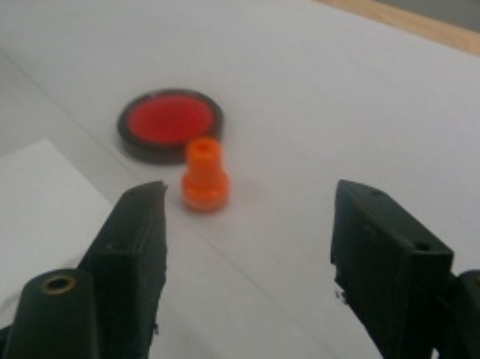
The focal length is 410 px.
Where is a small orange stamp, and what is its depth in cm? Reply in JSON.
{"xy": [206, 174], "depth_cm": 20.9}
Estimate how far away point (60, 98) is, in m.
0.31
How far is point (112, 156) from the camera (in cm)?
25.8
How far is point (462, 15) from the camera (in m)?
1.39
